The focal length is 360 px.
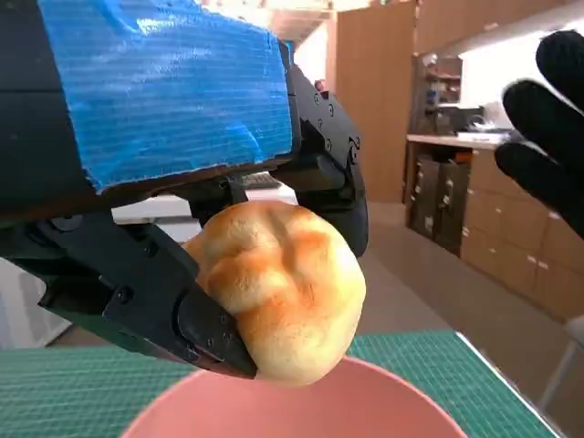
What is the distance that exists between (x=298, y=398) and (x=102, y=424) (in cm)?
19.2

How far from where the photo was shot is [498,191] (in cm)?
214.6

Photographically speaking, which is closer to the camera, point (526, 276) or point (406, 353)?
point (406, 353)

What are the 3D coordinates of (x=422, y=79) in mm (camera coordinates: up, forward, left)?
(1443, 3630, -1346)

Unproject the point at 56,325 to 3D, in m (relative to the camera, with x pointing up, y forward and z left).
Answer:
(-0.450, 1.533, 1.016)

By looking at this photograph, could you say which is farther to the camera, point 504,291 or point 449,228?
point 449,228

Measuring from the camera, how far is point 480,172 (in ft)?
7.570

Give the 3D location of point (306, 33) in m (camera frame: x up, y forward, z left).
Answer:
(2.482, 4.698, -0.200)

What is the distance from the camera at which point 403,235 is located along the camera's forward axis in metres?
3.090

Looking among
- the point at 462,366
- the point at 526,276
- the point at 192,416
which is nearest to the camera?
the point at 192,416

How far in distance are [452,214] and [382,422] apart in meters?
2.671

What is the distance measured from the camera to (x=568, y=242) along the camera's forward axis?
5.581ft

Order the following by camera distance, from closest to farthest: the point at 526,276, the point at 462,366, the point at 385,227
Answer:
the point at 462,366, the point at 526,276, the point at 385,227

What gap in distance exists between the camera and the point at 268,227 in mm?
131

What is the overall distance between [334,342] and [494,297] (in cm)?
221.3

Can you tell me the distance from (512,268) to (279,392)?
2.208 metres

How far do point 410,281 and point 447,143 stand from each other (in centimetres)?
118.0

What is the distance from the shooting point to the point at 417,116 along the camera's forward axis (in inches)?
146.29

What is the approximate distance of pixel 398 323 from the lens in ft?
5.750

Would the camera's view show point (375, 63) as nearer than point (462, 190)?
No

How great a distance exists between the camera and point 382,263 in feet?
8.176

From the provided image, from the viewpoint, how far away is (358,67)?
349.1 cm

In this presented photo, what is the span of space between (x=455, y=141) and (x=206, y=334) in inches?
110.88
